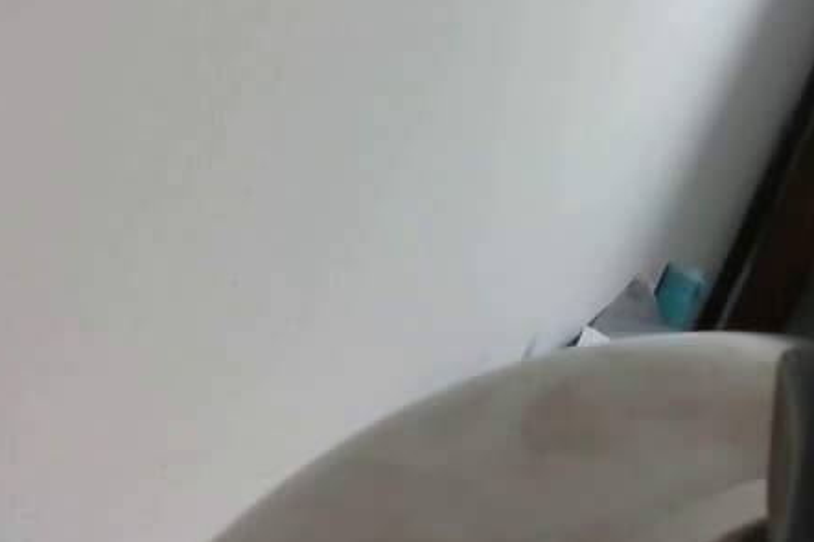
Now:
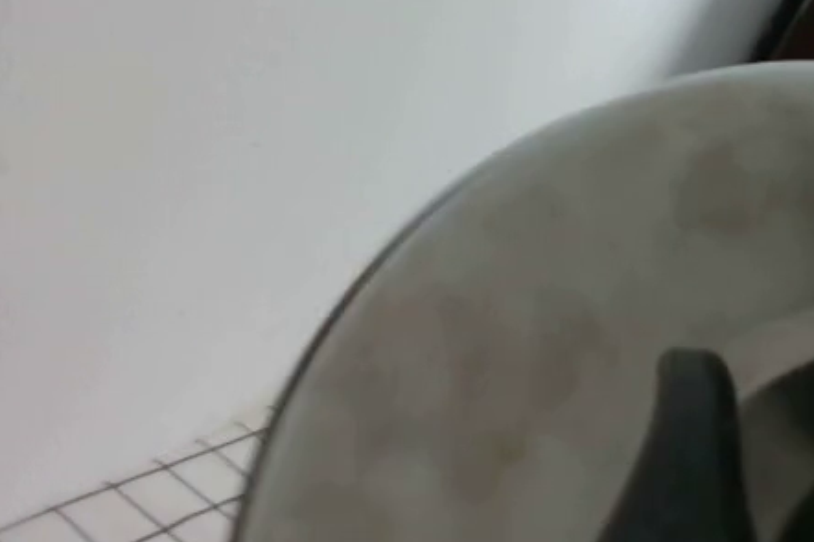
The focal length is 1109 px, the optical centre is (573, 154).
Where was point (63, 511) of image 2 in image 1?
out of view
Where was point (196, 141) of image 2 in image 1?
[173, 281]
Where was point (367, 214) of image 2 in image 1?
[370, 341]
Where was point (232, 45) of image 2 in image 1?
[205, 181]
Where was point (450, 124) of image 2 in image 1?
[451, 242]
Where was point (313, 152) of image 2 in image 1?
[305, 282]
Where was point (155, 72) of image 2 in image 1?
[123, 216]
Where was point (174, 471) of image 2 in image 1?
out of view
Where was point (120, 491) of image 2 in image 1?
out of view
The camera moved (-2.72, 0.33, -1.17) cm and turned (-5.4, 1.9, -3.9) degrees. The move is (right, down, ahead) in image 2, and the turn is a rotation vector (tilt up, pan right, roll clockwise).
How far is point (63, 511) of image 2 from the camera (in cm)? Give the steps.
Same point in image 1: out of view, so can't triangulate
Estimated depth: about 63.9 cm
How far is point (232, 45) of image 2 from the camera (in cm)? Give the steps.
Same point in image 1: (205, 181)
Lens distortion: small
Without the rotation = (205, 181) rotated by (5.4, -1.9, 3.9) degrees = (165, 49)
Parallax in x = 165 - 232 = -67 px
Pixels from centre = 165 - 573 = -408 px
Depth = (focal length * move right - pixels from centre * move ahead) / parallax = (1109 * (-2.72) - (-408) * (-1.17)) / (-67) = (-3016.48 - 477.36) / (-67) = -3493.84 / (-67) = 52.1 cm
